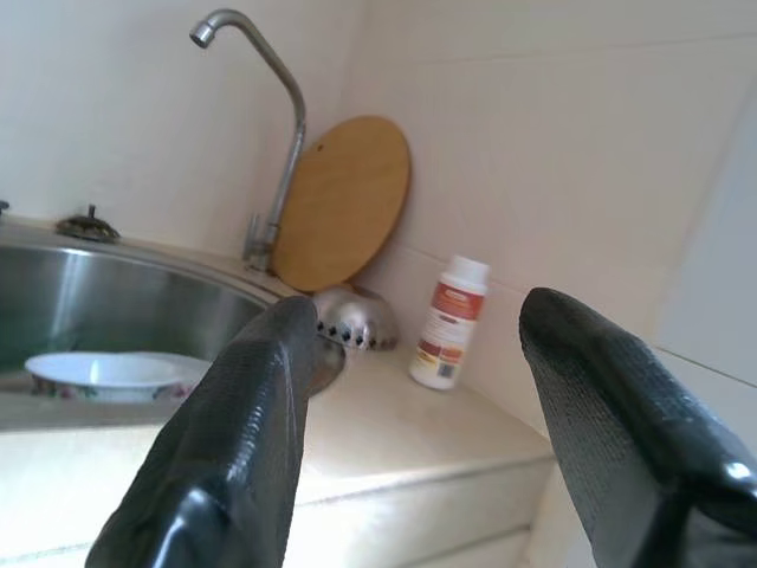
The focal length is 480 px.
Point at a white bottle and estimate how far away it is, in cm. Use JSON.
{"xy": [450, 324], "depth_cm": 46.7}
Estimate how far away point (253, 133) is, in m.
0.742
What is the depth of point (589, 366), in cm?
7.1
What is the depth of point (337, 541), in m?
0.258
